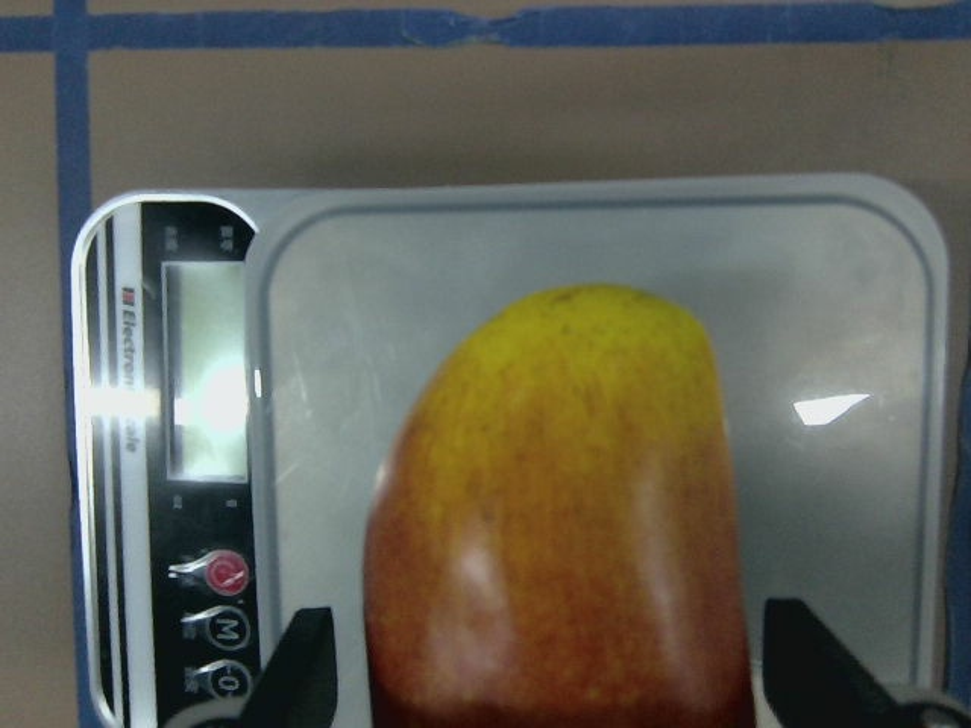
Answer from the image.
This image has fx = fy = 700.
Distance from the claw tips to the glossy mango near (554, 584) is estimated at 60 millimetres.
